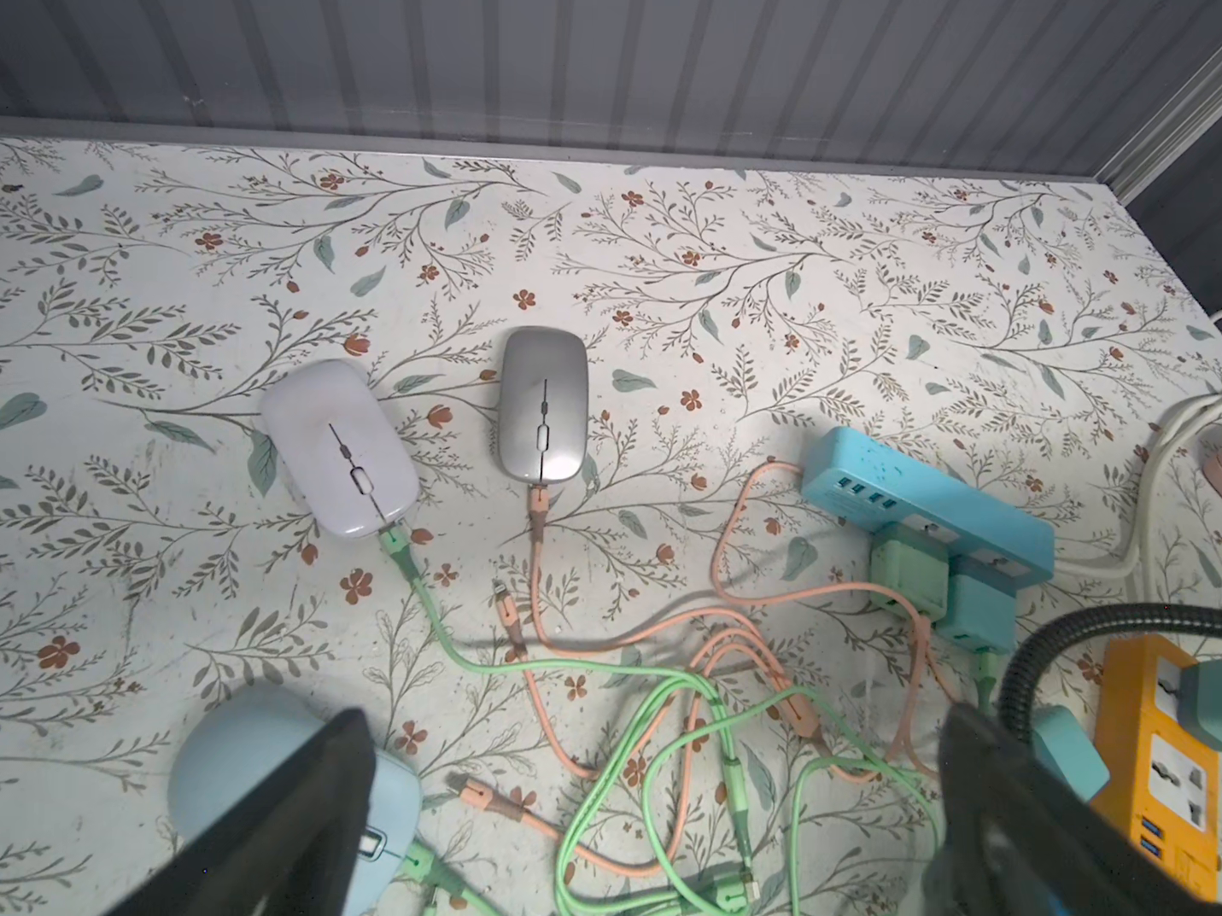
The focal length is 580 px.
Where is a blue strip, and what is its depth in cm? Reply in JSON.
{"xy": [898, 481], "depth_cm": 35.5}
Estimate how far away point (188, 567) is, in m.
0.298
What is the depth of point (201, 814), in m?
0.235
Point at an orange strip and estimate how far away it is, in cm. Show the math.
Location: (1136, 722)
Edges: (1107, 766), (1218, 767)
Apparent size = √((1218 − 1107)² + (767 − 766)²) = 111 px
Physical size ≈ 6.4 cm
Depth = focal length × physical size ÷ apparent size = 580 × 6.4 ÷ 111 = 33.4 cm
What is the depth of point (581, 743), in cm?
29.8
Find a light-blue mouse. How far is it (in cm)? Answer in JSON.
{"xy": [224, 749], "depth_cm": 24.8}
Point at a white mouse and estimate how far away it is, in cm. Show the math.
Location: (338, 448)
Edges: (297, 369), (382, 528)
Apparent size = √((382 − 297)² + (528 − 369)²) = 180 px
Physical size ≈ 10.7 cm
Depth = focal length × physical size ÷ apparent size = 580 × 10.7 ÷ 180 = 34.5 cm
